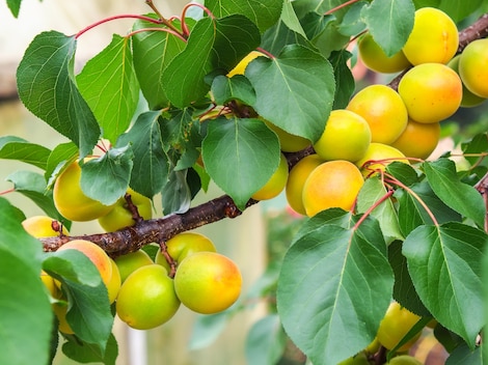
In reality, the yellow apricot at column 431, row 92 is 0.04m wide.
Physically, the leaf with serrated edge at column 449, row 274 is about 0.07m in length.
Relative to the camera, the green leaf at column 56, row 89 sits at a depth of 0.71m.
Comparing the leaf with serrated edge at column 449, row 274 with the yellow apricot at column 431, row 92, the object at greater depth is the yellow apricot.
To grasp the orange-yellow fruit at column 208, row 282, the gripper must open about 0.04m.
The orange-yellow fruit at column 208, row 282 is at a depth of 0.74m.
